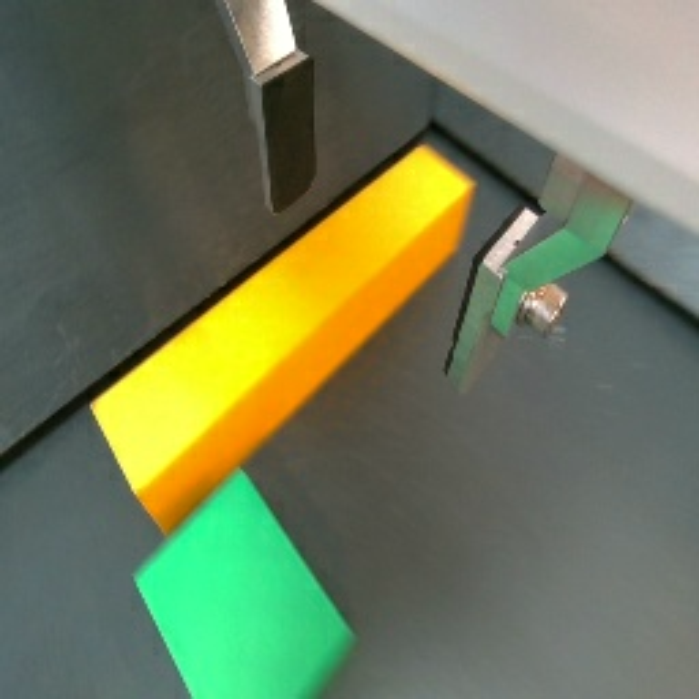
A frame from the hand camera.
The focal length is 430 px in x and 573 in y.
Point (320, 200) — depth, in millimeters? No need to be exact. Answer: About 264mm.
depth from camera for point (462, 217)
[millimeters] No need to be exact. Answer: About 247mm.
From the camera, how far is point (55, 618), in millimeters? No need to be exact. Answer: About 164mm.
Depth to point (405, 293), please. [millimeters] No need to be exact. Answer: About 239mm.
